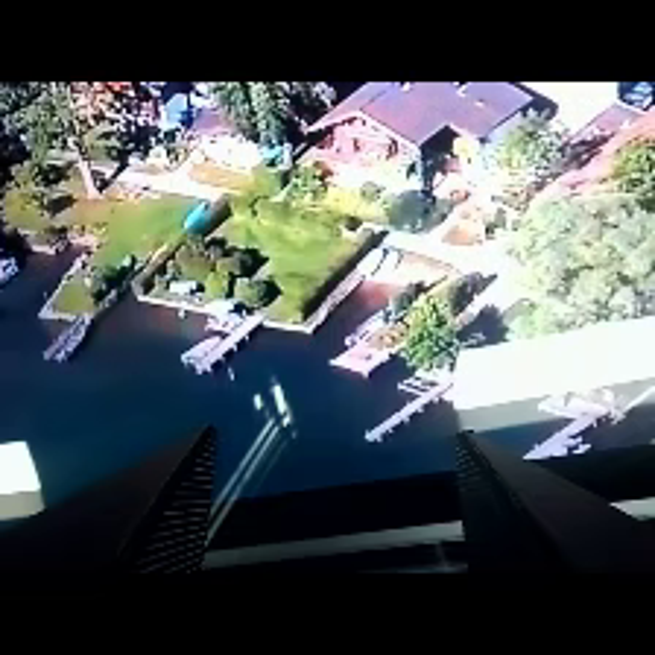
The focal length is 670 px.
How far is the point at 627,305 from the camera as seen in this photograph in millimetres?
349

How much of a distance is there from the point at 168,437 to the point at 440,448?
162mm

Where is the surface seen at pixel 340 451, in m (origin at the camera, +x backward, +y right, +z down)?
(-0.396, 0.033, 0.052)

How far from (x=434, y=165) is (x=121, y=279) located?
184 mm

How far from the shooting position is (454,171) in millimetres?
345

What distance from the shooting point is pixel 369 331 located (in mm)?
372

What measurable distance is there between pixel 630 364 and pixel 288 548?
0.23 m

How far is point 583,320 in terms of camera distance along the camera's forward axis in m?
0.35

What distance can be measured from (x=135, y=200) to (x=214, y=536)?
21.2 centimetres

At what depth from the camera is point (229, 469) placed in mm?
410

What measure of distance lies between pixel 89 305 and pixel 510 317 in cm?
23.8

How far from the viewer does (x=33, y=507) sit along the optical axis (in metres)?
0.44

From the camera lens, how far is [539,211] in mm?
344

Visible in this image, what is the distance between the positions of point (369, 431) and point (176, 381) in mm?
117

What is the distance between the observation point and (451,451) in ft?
1.27

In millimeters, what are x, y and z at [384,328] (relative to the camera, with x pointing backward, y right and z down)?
(-371, 55, -19)

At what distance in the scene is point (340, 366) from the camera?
0.38 m

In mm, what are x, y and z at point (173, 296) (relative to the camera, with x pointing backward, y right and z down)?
(-384, -64, -38)
